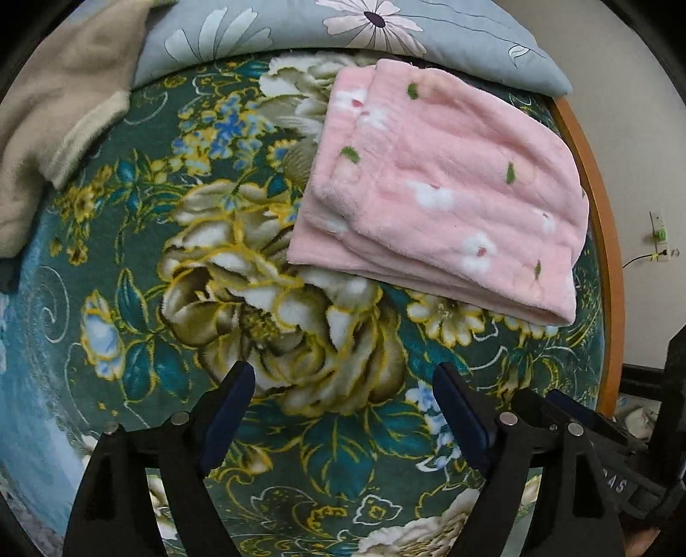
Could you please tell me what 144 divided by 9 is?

16

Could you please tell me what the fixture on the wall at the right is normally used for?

Supplying electrical power

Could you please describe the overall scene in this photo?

A wrist or gripper camera looks down on a bed covered with a plush, flowery blanket, with black gripper fingers at the bottom edge. A folded pink fleece item lies on the bed, with a beige fabric item at the upper left and light blue floral bedding along the top. A pale wall with an outlet is visible on the right.

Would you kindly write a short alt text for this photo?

A robot gripper hovers over a floral bed with a folded pink fleece item on it.

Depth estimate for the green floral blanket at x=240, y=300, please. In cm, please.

about 20.6 cm

